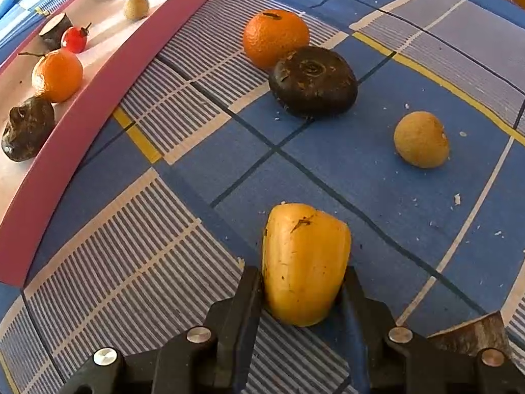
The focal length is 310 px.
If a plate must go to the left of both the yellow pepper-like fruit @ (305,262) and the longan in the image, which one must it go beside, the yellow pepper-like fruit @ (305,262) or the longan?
The yellow pepper-like fruit

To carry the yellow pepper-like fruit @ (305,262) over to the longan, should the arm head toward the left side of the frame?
No

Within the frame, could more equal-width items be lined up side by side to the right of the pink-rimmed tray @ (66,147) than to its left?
Yes

